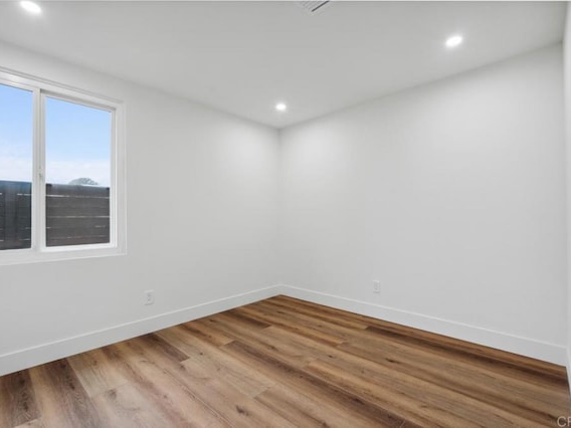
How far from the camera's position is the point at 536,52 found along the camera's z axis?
7.96 feet

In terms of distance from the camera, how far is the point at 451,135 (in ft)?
9.41

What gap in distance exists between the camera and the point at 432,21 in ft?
6.82

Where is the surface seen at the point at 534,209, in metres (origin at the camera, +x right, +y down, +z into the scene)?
(2.09, -0.04, 2.42)

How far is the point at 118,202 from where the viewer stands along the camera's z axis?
2898 mm

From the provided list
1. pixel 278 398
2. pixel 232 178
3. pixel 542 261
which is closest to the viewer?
pixel 278 398

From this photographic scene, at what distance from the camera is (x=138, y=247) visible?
298 cm

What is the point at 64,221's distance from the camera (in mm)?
2649

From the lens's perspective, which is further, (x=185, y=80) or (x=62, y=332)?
(x=185, y=80)

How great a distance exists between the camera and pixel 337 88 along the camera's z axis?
10.4 feet

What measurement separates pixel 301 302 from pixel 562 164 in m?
3.13

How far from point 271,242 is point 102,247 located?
228 cm

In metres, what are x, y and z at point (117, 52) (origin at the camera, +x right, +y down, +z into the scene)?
(-1.44, -1.38, 2.44)

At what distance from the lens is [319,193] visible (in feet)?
13.2

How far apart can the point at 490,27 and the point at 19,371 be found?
4.48 metres

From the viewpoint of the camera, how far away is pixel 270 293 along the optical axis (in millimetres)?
4359

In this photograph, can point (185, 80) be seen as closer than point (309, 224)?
Yes

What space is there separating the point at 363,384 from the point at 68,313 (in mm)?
2534

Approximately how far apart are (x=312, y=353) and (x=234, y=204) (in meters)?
2.15

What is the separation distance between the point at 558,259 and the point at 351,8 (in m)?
2.51

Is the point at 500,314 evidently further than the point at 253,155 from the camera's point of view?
No

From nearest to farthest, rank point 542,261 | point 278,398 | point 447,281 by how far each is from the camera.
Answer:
point 278,398 < point 542,261 < point 447,281

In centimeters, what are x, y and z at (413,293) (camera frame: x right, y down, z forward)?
(138, 86, 311)
